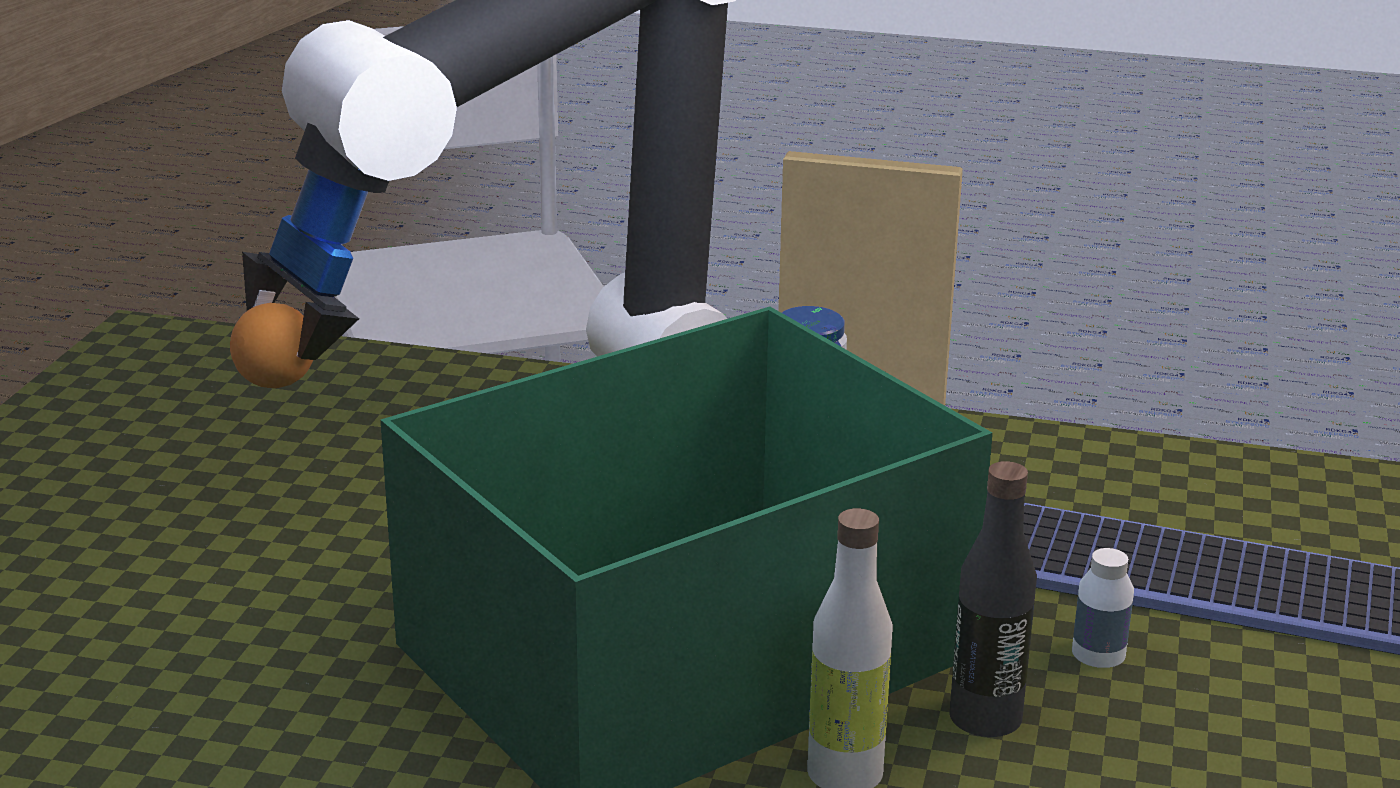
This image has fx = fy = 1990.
Question: How much distance separates the camera from the keyboard at (1224,578)? Tell me briefly.
Answer: The depth is 6 ft.

Question: Along the viewing direction, how far away is the bottle at (1103,610)? Tell me briefly.
Answer: That's 6 ft.

Question: How far away from the viewer does the surface at (866,355) sit? Tell me briefly.
Answer: Estimated at 11 ft.

Question: what depth is the surface at (892,682) at
Tell me briefly.
Answer: The surface at (892,682) sits about 5 ft away.

Question: Say the depth of the surface at (658,736). Tell me briefly.
Answer: Approximately 5 ft.

Question: How far back from the lens is the surface at (865,771)? Tell me briefly.
Answer: The surface at (865,771) sits about 5 ft away.

Question: Which one is closer up, the surface at (1019,685) or the surface at (658,530)? Tell me briefly.
Answer: That's the surface at (1019,685).

